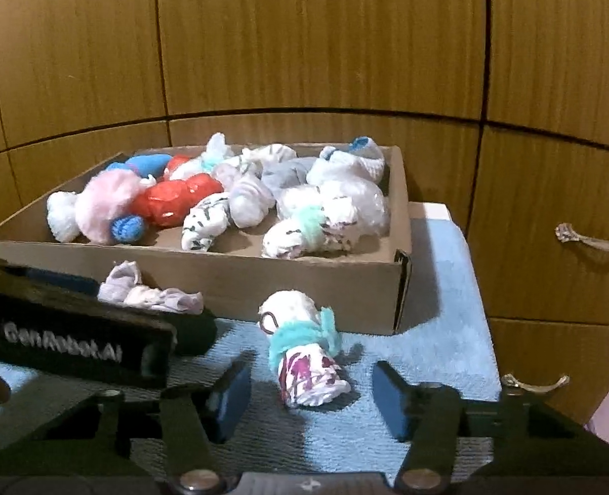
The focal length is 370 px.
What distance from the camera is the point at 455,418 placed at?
7.0 centimetres

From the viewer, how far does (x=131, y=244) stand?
0.850ft

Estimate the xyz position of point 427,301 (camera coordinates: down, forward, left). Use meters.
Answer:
(0.030, 0.203, -0.071)

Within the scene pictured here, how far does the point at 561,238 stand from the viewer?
1.063 ft

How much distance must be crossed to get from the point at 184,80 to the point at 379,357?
309 millimetres

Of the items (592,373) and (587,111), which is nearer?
(587,111)

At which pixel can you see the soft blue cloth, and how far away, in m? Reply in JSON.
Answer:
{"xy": [445, 292], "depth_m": 0.208}

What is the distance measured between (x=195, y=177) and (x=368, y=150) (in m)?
0.14

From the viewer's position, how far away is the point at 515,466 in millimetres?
50

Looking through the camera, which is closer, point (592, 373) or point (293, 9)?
point (293, 9)

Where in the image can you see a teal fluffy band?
(295, 335)

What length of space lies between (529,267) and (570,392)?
10.49 inches

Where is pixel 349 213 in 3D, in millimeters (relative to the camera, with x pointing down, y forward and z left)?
(-21, 219, -27)

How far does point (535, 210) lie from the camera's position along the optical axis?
0.32 metres

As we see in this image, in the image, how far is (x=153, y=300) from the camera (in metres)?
0.16

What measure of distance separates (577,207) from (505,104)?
0.14 m

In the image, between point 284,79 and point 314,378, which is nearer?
point 314,378

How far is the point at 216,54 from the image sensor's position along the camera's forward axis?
1.002 feet

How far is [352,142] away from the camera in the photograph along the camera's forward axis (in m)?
0.33
